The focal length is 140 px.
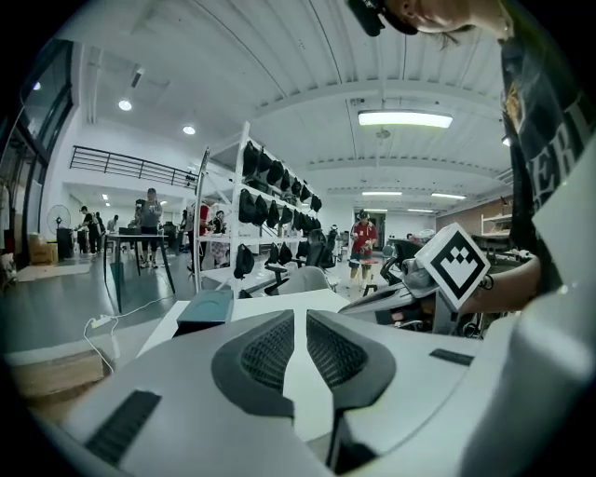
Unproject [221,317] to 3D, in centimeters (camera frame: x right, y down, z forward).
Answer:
(-23.9, 23.3, 36.1)

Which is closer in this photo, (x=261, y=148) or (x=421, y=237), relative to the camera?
(x=261, y=148)

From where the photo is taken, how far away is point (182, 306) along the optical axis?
475 millimetres

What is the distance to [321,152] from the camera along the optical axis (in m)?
2.715

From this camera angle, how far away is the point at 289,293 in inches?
46.70

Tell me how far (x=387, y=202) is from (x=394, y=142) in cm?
280.1

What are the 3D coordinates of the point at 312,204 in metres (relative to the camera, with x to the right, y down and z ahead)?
(0.215, -0.642, 2.478)

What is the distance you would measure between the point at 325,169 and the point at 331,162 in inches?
8.58

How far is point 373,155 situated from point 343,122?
1.190m

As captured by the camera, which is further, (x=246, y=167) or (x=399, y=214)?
(x=399, y=214)

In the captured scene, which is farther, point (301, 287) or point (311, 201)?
point (311, 201)

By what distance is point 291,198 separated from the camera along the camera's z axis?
1913 mm

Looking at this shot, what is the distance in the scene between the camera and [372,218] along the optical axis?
204.12 inches

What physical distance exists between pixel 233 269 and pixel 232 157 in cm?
113.2

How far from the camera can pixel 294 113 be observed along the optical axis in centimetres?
167.1

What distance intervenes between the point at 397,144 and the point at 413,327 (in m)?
3.216

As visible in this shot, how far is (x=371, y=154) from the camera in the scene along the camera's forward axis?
2.550m

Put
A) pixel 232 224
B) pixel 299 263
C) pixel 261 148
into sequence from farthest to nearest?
pixel 299 263
pixel 261 148
pixel 232 224

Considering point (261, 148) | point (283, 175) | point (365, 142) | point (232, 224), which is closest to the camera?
point (232, 224)

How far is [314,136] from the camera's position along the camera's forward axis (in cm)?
221.2

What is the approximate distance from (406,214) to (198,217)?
6.184 m

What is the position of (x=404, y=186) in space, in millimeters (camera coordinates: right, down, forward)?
(3379, -1737, 3807)

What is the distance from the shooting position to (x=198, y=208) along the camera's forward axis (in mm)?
1173
